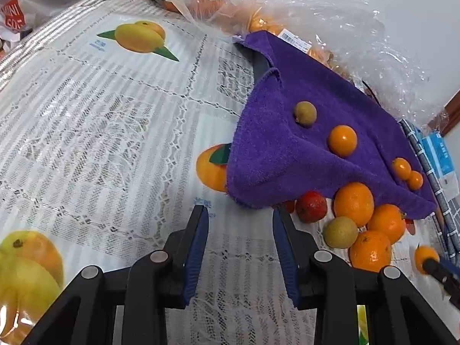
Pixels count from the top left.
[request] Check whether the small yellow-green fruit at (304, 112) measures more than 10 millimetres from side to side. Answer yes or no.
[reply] yes
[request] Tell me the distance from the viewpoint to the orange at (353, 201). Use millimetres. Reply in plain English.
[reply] From the lens, the orange at (353, 201) is about 174 millimetres away.
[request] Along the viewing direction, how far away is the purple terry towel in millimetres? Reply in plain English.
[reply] In this image, the depth of the purple terry towel is roughly 153 millimetres.
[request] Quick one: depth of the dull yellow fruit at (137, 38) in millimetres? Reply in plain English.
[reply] From where the picture was taken, the dull yellow fruit at (137, 38) is about 202 millimetres away.
